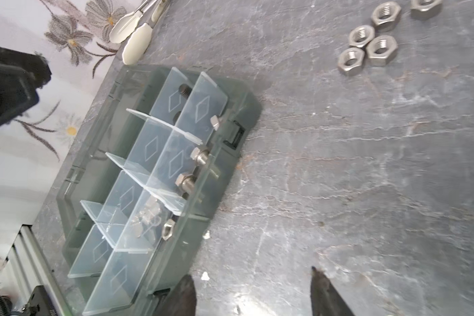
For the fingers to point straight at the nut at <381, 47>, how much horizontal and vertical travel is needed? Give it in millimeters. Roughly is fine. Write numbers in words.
Right: one hundred thirty-three millimetres, up: seventy-five millimetres
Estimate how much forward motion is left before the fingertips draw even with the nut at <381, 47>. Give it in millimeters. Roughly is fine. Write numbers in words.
One hundred eighty-seven millimetres
